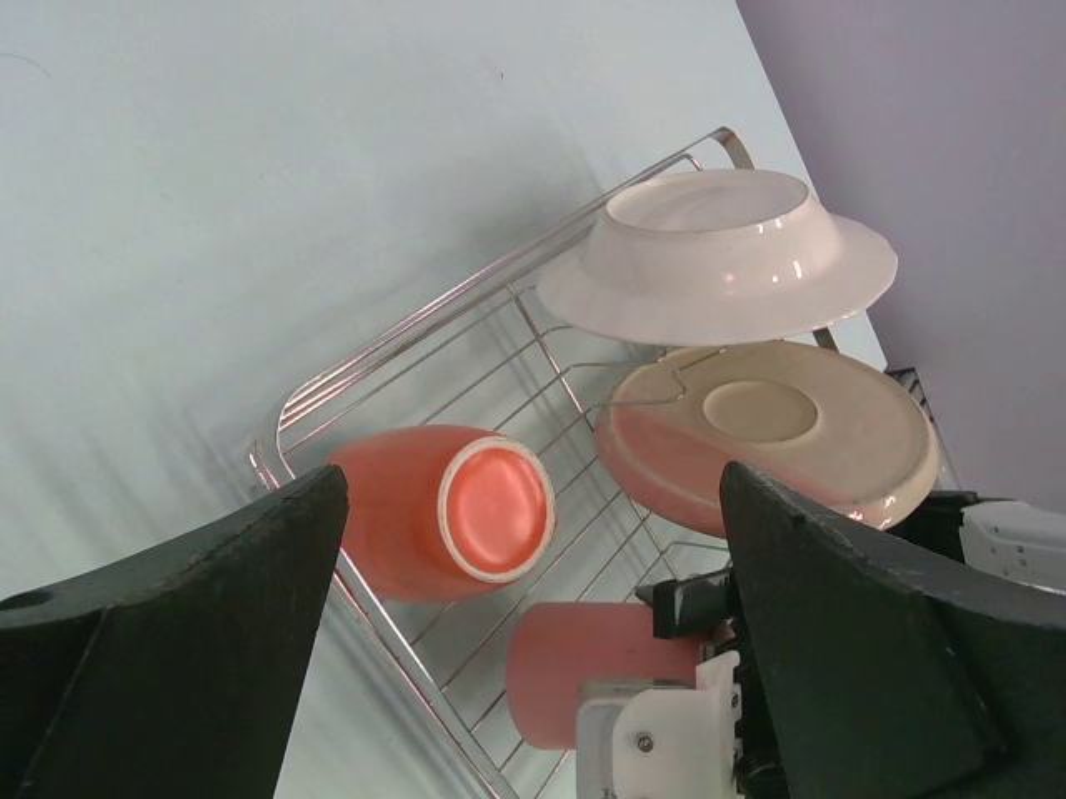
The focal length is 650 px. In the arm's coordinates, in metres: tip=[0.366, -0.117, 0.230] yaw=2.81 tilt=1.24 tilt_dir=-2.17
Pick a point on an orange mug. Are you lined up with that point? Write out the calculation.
Orange mug: pixel (450, 500)
Where the gripper would land, going straight down: (260, 534)
Gap right in the picture ≈ 0.035 m
Gap up in the picture ≈ 0.008 m
Picture right, in the arm's axes = (cos(yaw), sin(yaw)) = (cos(2.81), sin(2.81)) = (-0.946, 0.326)
Picture up, in the arm's axes = (-sin(yaw), cos(yaw)) = (-0.326, -0.946)
Move = gap right × picture right + gap up × picture up = 0.035 × (-0.946, 0.326) + 0.008 × (-0.326, -0.946) = (-0.036, 0.004) m
Target = tip + move = (0.366, -0.117) + (-0.036, 0.004) = (0.330, -0.113) m
Length of the move = √((-0.036)² + 0.004²) = 0.036 m
Lined up (within 0.02 m)? 0.036 ≥ 0.02, so no
